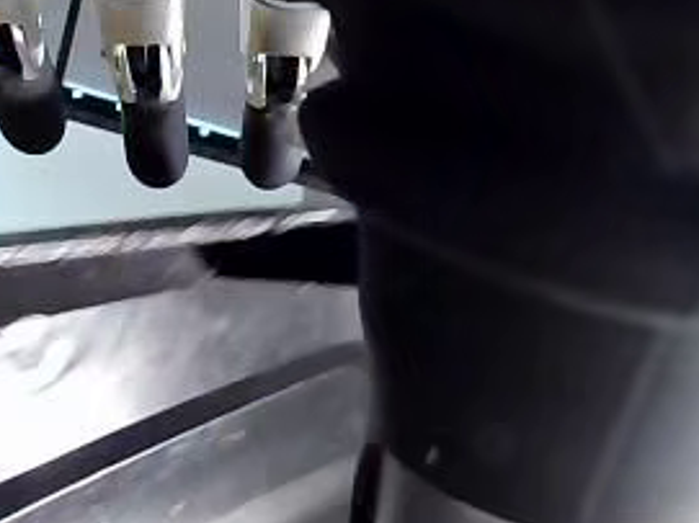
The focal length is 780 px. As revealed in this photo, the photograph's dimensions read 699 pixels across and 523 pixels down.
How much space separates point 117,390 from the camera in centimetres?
11.3

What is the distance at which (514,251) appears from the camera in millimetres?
50

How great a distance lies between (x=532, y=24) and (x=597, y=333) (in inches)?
0.78

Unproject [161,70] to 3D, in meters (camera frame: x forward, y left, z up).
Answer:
(0.164, 0.040, 0.040)

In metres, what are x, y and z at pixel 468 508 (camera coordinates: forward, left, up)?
(0.060, -0.009, -0.019)

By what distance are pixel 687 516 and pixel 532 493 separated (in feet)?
0.039

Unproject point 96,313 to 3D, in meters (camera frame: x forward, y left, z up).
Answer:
(0.099, 0.033, -0.007)

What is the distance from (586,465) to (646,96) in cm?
2.6

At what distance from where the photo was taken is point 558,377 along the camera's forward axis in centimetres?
5.3

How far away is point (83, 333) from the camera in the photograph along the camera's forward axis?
10.0 centimetres

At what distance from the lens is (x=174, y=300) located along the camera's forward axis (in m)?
0.107

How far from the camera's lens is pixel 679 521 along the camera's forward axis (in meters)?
0.060

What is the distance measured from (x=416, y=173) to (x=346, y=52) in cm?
1.2

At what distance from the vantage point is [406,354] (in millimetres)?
58

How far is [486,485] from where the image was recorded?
5.9 centimetres

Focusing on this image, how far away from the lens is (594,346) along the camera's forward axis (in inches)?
2.04
